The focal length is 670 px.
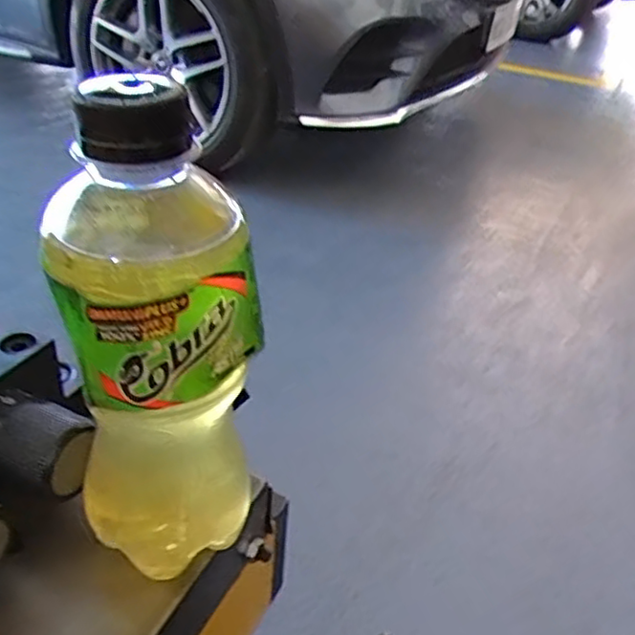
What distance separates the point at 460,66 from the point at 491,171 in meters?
0.453

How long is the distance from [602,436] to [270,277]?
2.884ft

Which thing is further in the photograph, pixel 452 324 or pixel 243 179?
pixel 243 179

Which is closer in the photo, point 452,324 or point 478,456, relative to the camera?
point 478,456

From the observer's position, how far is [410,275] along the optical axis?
1.750 m

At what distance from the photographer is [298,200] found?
7.485ft

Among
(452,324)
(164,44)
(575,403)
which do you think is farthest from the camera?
(164,44)

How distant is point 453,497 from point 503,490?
9.6cm

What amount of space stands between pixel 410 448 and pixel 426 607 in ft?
1.012

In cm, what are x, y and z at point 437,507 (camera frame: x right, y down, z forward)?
(20.5, 32.5, 114.6)

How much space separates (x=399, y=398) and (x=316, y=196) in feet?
3.743

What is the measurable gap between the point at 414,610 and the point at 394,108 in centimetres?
151.3

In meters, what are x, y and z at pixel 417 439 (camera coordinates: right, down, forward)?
(0.188, 0.230, 1.264)

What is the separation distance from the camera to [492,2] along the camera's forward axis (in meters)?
2.134

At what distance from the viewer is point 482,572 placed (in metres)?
1.049

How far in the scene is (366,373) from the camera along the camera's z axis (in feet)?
4.597

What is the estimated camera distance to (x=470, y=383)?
4.636 ft

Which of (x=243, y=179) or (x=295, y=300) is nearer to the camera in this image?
(x=295, y=300)

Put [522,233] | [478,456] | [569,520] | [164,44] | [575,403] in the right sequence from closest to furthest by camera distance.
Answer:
[569,520] < [478,456] < [575,403] < [522,233] < [164,44]

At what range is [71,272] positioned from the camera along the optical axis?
17.0 centimetres

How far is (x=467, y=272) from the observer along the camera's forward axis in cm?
182.6

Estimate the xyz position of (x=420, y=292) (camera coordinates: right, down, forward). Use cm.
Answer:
(25.8, -6.4, 168.4)

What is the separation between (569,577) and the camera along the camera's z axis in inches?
40.66
